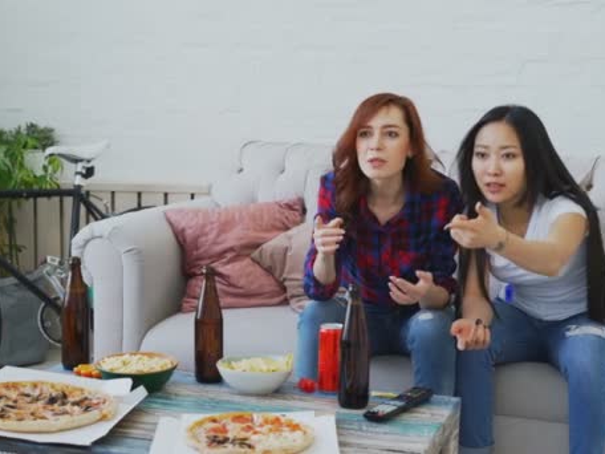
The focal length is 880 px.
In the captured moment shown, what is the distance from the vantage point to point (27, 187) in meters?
3.24

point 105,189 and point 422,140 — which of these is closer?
point 422,140

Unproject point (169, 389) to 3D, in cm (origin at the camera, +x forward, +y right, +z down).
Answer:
(165, -25, 30)

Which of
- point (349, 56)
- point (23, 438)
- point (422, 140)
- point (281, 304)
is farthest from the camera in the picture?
point (349, 56)

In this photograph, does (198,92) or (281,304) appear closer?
(281,304)

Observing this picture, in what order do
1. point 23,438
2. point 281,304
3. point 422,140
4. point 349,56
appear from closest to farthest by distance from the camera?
point 23,438 < point 422,140 < point 281,304 < point 349,56

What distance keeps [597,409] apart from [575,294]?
289mm

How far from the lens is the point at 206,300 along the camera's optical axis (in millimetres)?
1721

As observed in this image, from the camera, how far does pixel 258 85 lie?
3149mm

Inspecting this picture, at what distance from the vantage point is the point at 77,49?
336 cm

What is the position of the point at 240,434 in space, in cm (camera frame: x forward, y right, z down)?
(136, -10, 32)

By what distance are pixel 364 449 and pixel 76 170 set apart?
80.3 inches

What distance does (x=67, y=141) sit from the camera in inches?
135

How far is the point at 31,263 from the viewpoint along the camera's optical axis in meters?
3.47

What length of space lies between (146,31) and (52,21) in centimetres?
40

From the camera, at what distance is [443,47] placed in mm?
2914

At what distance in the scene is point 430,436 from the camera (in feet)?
4.66

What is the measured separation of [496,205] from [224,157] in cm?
140

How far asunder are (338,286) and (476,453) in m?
0.48

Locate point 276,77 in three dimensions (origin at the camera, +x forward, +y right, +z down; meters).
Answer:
(3.12, -0.09, -0.53)

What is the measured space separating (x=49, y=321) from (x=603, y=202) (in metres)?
1.86

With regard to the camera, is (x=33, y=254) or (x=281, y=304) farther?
(x=33, y=254)

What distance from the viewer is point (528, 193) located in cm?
200
